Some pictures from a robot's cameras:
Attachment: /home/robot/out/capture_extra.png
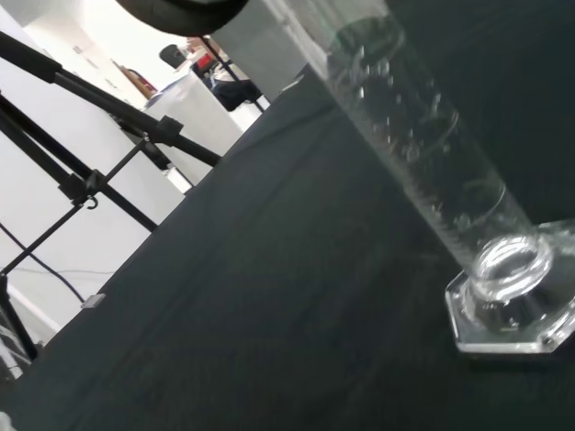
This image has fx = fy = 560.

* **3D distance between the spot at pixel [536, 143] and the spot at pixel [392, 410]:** 6 in.
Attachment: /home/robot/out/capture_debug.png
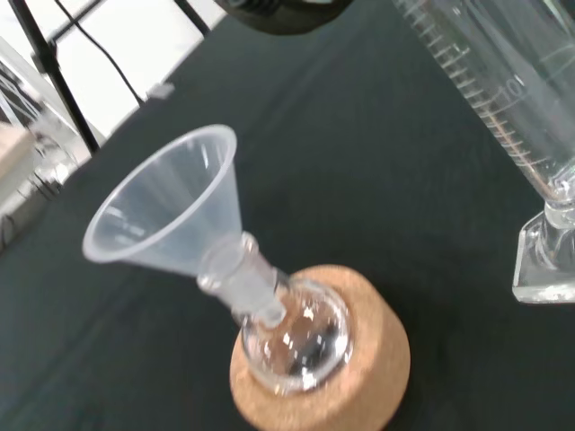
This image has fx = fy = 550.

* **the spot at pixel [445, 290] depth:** 10 in.
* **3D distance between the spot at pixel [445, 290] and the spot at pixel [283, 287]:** 3 in.
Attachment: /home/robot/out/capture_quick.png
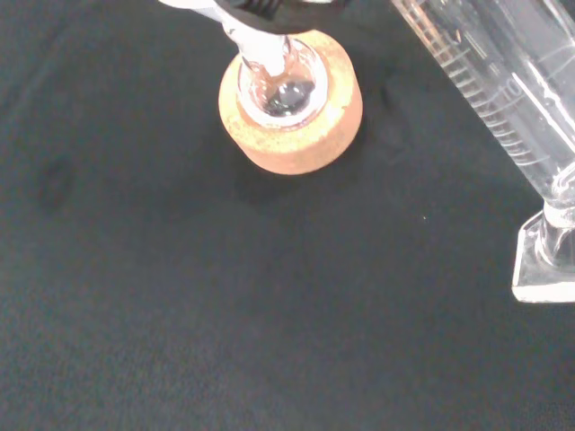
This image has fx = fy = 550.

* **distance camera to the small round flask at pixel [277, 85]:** 11 in.
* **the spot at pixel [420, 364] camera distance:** 11 in.
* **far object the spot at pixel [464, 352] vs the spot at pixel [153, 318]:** The spot at pixel [153, 318].
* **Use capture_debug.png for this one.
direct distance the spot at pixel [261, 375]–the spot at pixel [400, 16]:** 13 in.
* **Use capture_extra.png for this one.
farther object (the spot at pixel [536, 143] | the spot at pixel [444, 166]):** The spot at pixel [536, 143].
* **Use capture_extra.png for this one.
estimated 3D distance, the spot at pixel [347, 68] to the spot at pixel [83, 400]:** 14 in.
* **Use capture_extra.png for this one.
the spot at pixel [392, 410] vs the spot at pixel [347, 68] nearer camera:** The spot at pixel [347, 68].
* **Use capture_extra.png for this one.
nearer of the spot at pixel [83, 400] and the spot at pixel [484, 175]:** The spot at pixel [484, 175].
